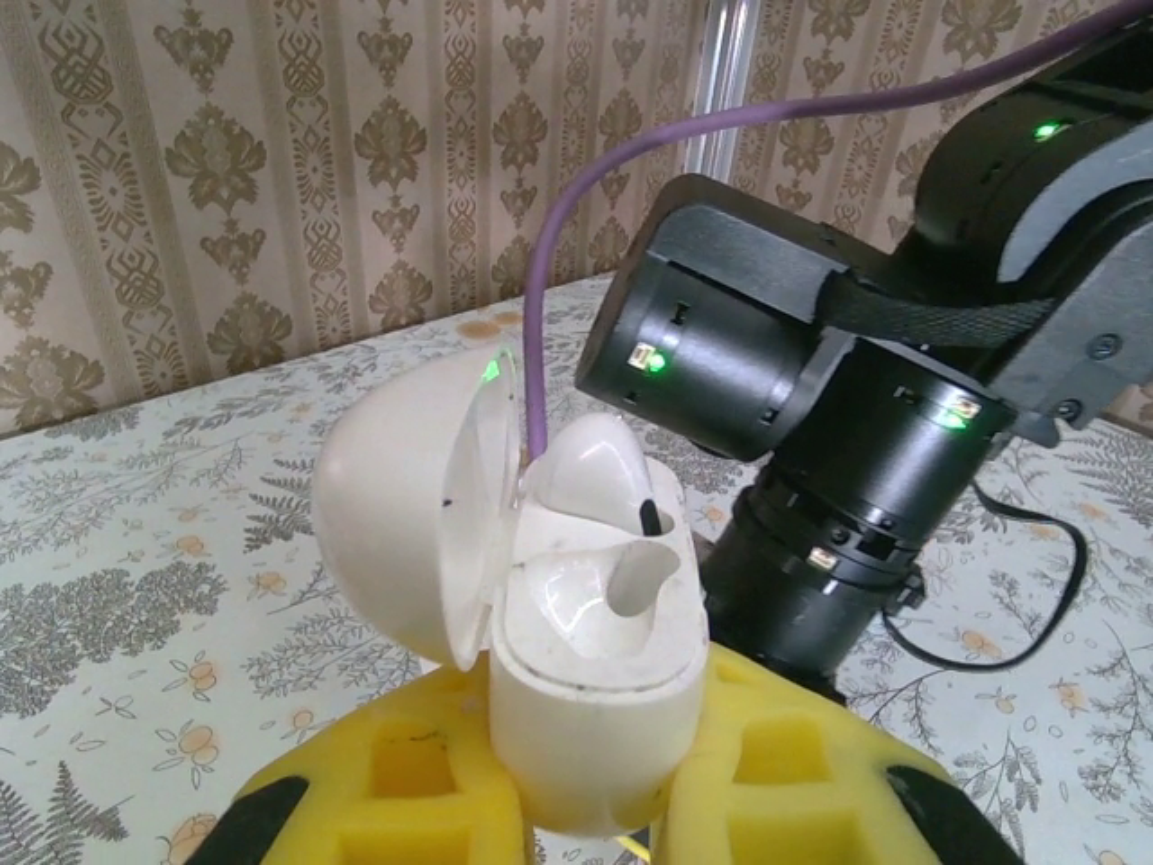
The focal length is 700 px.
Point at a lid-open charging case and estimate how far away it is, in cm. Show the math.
Position in the image: (465, 554)
Opposite edges: (384, 384), (686, 751)
Apparent span = √((686 - 384)² + (751 - 384)²) = 475 px
Actual span ≈ 4.3 cm
Distance from the camera = focal length · actual span / apparent span = 700 · 4.3 / 475 = 6.3 cm
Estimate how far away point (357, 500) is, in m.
0.057
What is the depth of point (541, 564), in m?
0.070
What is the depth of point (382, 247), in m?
0.621
